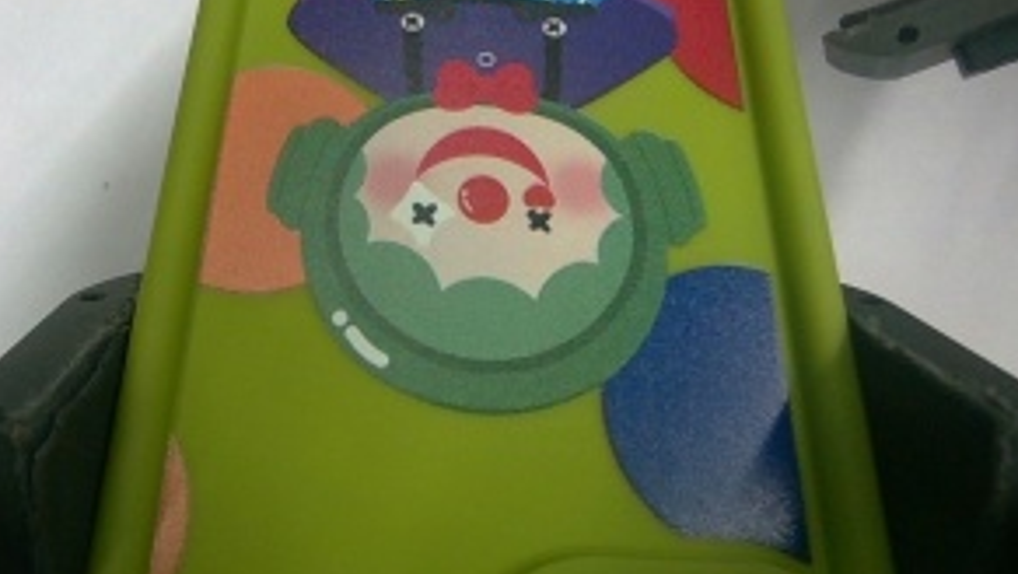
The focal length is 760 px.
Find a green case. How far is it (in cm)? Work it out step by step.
Location: (495, 432)
Endpoints: (148, 266), (830, 266)
Apparent size = 830 - 148 = 682 px
Physical size ≈ 6.8 cm
Depth = focal length × physical size / apparent size = 760 × 6.8 / 682 = 7.6 cm
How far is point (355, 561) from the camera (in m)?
0.066
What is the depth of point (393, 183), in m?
0.080
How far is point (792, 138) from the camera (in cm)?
8.0
